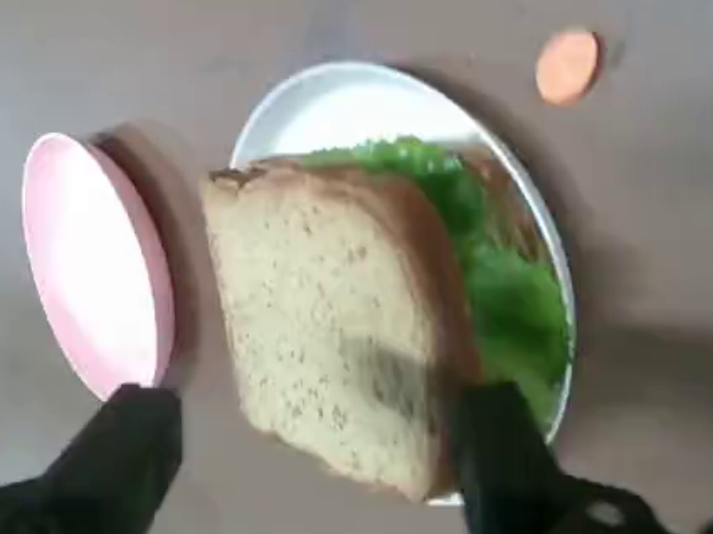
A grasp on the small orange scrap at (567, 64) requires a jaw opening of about 0.021 m.
